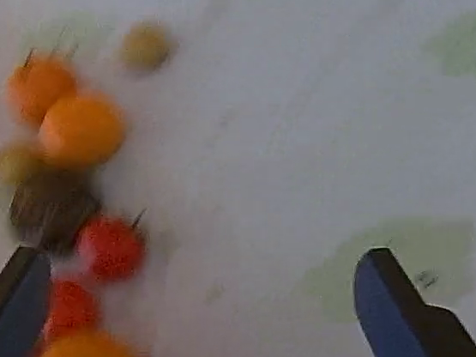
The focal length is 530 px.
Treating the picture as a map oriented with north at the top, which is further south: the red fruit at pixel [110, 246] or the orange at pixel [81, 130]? The red fruit
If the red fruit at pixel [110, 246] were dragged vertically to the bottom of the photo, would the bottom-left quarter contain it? Yes
